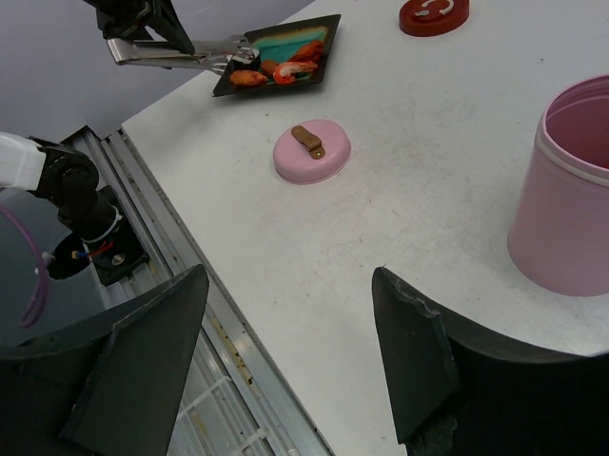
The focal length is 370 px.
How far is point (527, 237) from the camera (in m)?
0.325
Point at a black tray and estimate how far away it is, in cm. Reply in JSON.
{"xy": [278, 43], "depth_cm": 72.1}
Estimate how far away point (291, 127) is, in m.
0.539
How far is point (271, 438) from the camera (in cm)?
33.7
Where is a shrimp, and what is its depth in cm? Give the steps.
Position in the image: (284, 73)
Edges: (274, 79), (309, 62)
Span in the image = √((309 − 274)² + (79 − 62)²) = 39 px
True span ≈ 6.5 cm
Distance from the camera = focal length × true span / span in the image = 370 × 6.5 / 39 = 61.7 cm
